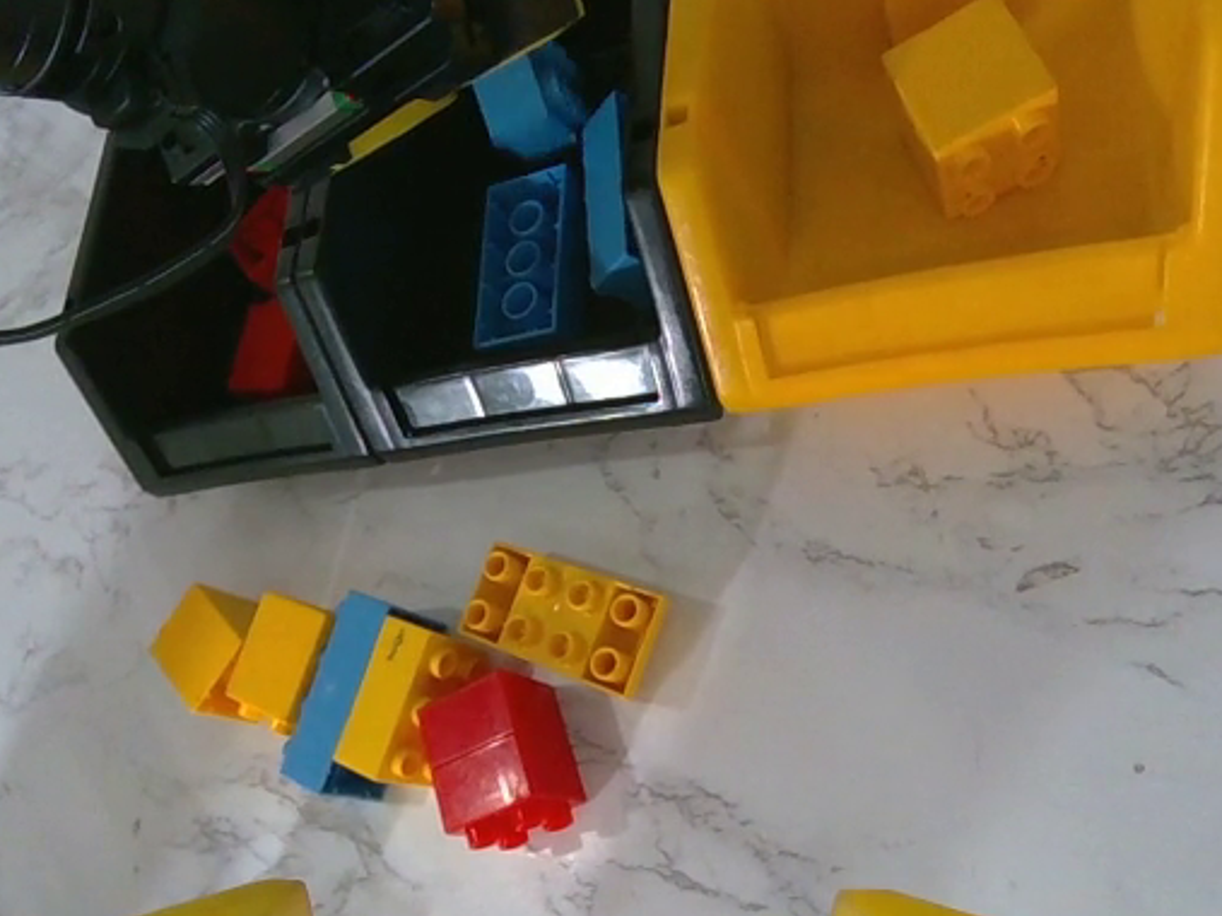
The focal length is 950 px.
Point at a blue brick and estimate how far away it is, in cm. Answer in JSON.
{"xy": [531, 104], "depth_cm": 30.4}
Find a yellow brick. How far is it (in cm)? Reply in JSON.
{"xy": [418, 664], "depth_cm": 28.7}
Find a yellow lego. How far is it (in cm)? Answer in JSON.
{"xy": [977, 90], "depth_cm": 24.6}
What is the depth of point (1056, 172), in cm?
26.1
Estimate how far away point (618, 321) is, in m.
0.314
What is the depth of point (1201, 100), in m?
0.185
